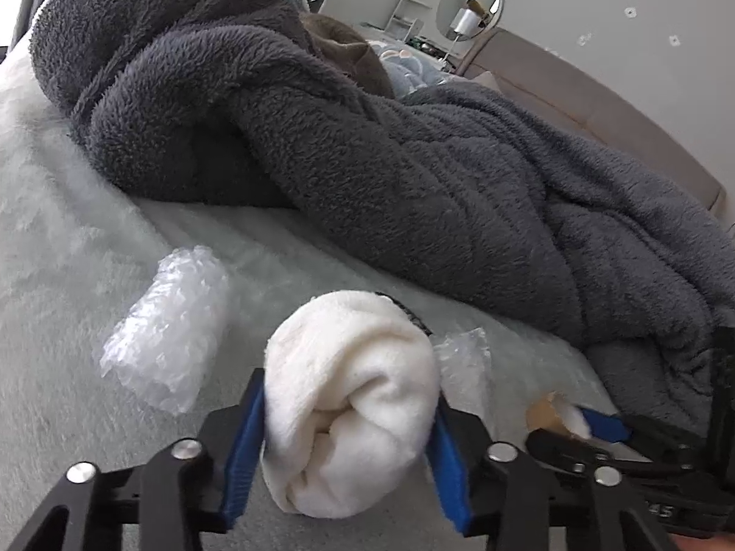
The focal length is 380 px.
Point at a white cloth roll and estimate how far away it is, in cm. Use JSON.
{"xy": [352, 403], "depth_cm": 9.4}
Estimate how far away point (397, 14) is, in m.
2.036
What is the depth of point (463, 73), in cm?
176.1
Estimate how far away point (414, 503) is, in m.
0.130
